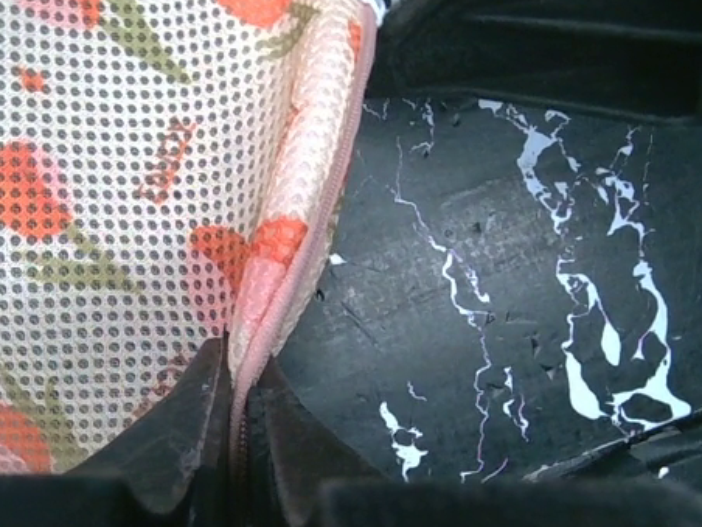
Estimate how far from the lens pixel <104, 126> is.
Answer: 150 millimeters
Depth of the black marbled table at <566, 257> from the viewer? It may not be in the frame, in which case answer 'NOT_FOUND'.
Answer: 237 millimeters
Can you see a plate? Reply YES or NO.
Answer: NO
